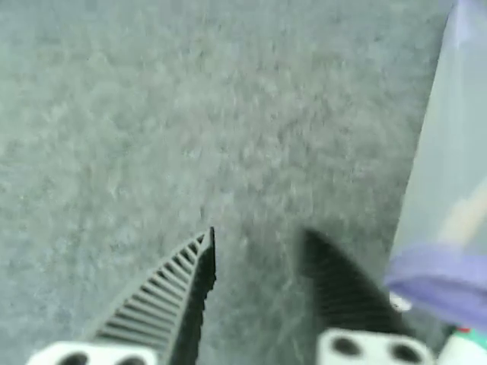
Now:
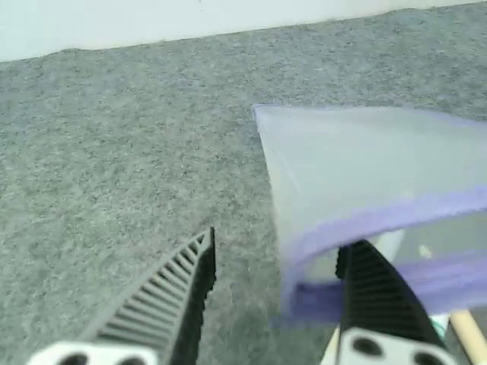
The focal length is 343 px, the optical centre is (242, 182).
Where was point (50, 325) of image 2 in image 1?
[133, 196]
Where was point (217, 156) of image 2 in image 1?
[313, 52]
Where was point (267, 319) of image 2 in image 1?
[346, 235]
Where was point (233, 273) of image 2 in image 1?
[316, 183]
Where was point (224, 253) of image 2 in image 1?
[309, 161]
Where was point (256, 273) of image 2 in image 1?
[340, 187]
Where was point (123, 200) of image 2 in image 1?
[208, 86]
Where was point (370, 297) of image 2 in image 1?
on the gripper
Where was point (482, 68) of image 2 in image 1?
out of view
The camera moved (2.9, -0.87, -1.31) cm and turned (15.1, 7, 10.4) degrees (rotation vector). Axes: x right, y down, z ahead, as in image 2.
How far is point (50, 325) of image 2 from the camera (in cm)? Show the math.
Match in image 1: (133, 196)
Lens distortion: small
Corrected for the turn = (133, 196) rotated by (-15.1, -7, -10.4) degrees = (91, 319)
Disparity in x = 91 - 50 = 41 px
Pixels from centre = 91 - 242 = -151 px
Depth = (focal length * move right - pixels from centre * move ahead) / disparity = (343 * 2.9 - (-151) * (-1.31)) / 41 = (994.7 - 197.81) / 41 = 796.89 / 41 = 19.4 cm
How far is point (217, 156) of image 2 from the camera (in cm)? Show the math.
Match in image 1: (313, 52)
Lens distortion: small
Corrected for the turn = (313, 52) rotated by (-15.1, -7, -10.4) degrees = (252, 143)
Disparity in x = 252 - 217 = 35 px
Pixels from centre = 252 - 242 = 10 px
Depth = (focal length * move right - pixels from centre * move ahead) / disparity = (343 * 2.9 - 10 * (-1.31)) / 35 = (994.7 - (-13.1)) / 35 = 1007.8 / 35 = 28.8 cm
